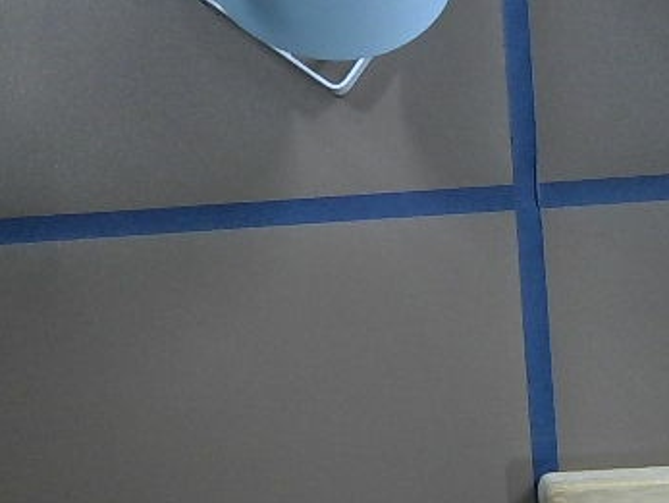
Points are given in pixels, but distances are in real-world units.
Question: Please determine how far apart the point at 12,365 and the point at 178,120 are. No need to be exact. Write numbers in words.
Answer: eleven centimetres

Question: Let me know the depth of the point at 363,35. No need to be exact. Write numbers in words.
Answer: twenty-four centimetres

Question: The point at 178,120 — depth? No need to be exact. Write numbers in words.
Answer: thirty-five centimetres

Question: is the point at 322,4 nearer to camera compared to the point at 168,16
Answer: yes

